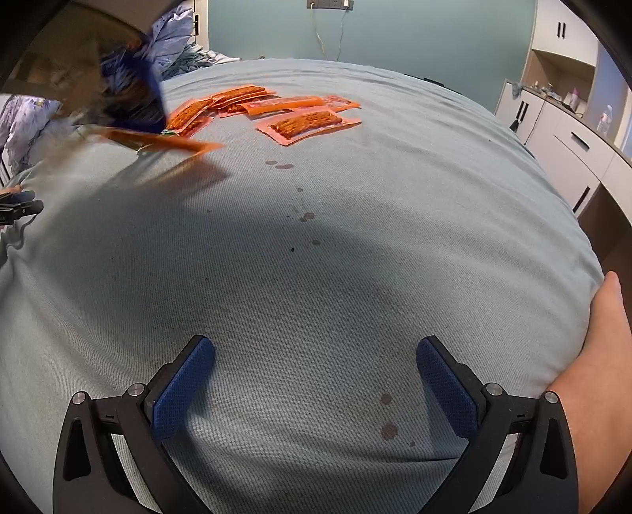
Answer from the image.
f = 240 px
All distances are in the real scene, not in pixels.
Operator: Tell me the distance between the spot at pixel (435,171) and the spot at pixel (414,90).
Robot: roughly 41.8 cm
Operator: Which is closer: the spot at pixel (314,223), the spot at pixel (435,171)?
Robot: the spot at pixel (314,223)
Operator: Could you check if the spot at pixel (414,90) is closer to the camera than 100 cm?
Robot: yep
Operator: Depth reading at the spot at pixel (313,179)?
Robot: roughly 17.3 cm
